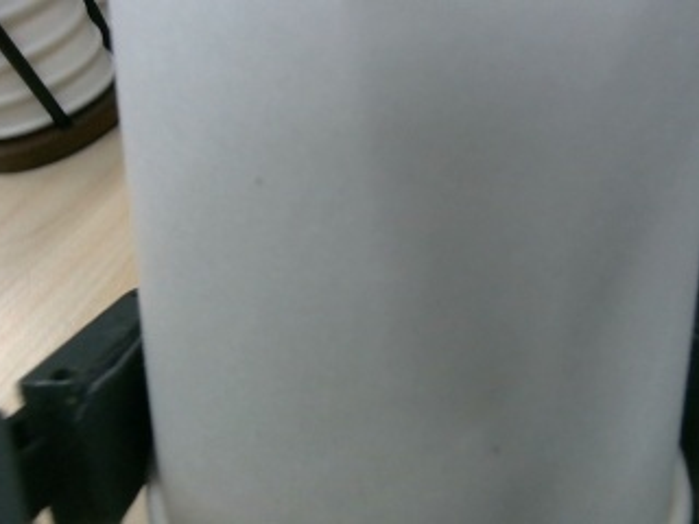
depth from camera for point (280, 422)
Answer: 56 mm
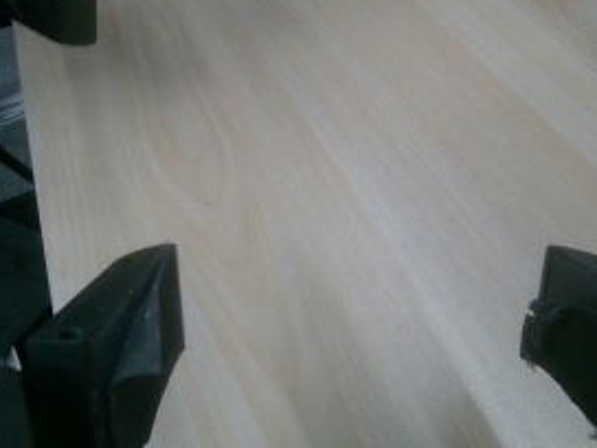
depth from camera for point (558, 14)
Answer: 218 mm
